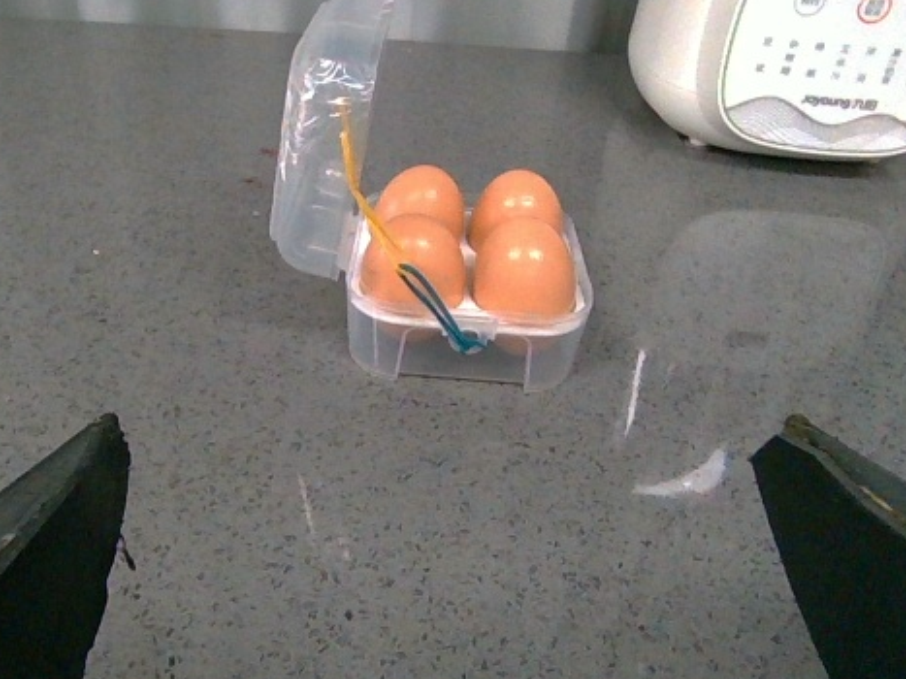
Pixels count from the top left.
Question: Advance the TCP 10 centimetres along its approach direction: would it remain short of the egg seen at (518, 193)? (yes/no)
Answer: Yes.

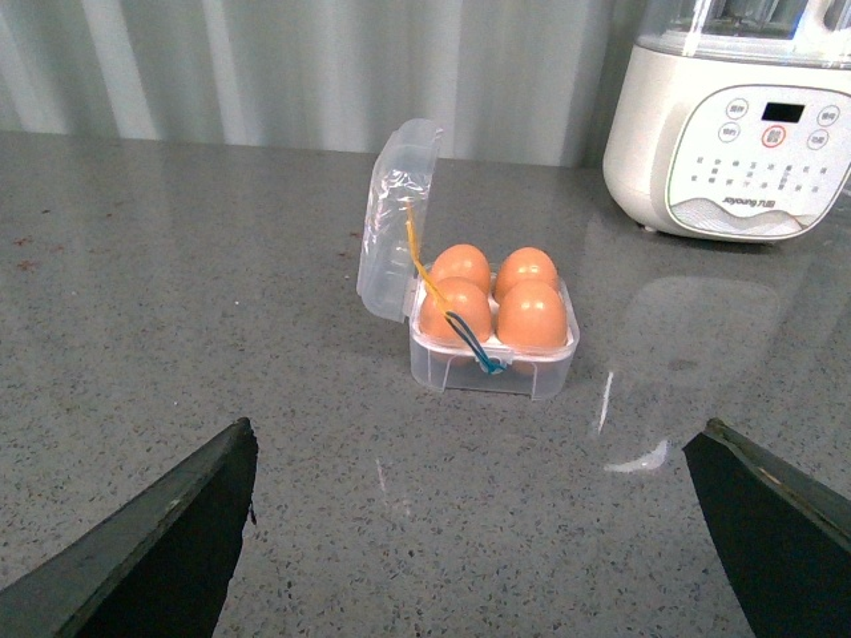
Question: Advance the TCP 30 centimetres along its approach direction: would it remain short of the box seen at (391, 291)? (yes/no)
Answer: No.

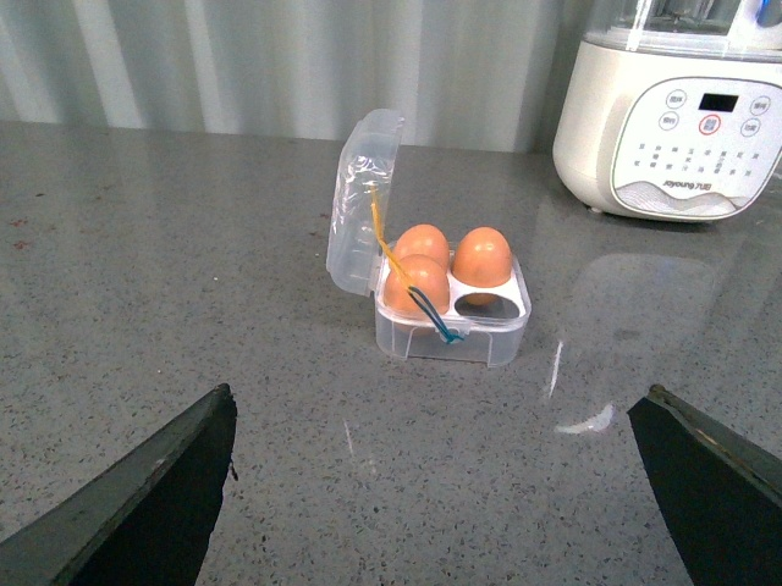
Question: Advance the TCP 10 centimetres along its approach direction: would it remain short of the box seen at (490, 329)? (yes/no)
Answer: Yes.

